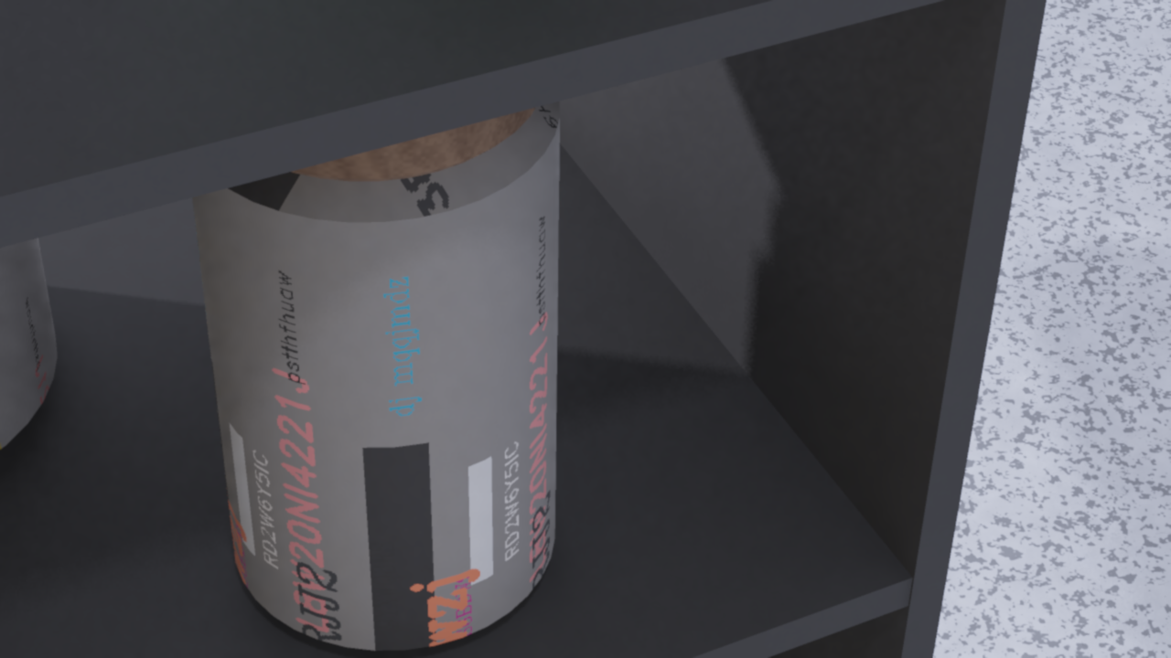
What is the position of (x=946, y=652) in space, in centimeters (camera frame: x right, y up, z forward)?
(29.3, -26.3, 184.9)

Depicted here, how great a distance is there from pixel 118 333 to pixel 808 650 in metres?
0.18

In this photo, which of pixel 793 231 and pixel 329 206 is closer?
pixel 329 206

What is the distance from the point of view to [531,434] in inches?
16.90

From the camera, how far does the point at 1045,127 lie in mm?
2418

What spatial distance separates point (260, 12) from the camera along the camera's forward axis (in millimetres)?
351

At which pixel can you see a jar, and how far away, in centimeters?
[391,380], 39.9 centimeters

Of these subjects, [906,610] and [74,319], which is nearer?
[906,610]

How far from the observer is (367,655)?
45.1cm

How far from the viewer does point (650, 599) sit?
1.522 ft

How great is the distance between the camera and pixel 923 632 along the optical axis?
483 mm

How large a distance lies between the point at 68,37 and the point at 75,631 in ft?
0.50

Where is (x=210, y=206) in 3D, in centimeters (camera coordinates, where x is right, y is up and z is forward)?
(-6.4, 2.1, 39.1)

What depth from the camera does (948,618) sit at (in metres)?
1.88

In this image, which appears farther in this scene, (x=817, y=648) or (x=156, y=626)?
(x=817, y=648)

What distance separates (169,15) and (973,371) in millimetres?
172

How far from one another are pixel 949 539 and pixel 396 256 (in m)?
0.15

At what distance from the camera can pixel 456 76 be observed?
33.9 cm
